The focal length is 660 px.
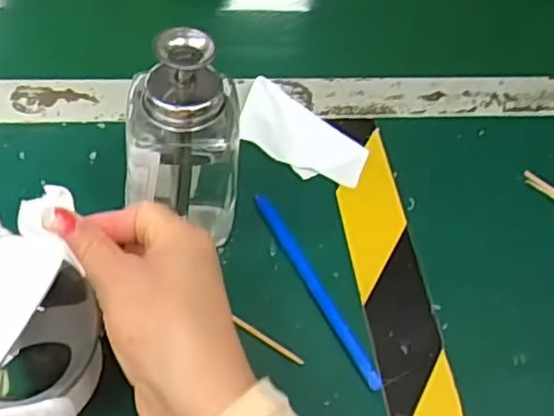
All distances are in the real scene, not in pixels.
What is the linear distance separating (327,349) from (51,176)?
0.20 meters

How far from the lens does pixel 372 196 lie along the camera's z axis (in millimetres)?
413

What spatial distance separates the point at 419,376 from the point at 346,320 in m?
0.05

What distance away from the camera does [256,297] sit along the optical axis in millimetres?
362

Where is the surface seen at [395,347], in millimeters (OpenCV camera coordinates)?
(62, 73, 349)

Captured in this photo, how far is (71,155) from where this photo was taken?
40.6 centimetres

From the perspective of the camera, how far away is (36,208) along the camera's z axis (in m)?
0.28

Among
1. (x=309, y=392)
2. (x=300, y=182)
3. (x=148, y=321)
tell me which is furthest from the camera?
(x=300, y=182)

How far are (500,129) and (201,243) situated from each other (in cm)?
27.3

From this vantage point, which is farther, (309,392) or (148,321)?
(309,392)

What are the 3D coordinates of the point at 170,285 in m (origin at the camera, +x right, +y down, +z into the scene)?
(-0.042, 0.030, 0.258)

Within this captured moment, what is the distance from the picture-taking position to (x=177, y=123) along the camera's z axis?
1.029 feet

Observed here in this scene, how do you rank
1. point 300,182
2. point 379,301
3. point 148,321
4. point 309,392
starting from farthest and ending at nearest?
point 300,182 > point 379,301 > point 309,392 > point 148,321

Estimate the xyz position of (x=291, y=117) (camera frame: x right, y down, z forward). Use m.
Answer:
(0.009, -0.060, 0.443)

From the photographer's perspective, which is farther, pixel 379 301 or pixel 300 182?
pixel 300 182

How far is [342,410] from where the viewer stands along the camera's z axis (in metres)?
0.33

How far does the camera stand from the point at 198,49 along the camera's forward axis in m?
0.30

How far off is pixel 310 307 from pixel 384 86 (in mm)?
199

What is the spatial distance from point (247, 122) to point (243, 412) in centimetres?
23.7

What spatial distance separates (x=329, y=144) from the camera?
0.43m

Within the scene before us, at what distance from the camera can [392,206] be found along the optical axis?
0.41 metres

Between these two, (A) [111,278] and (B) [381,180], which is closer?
(A) [111,278]
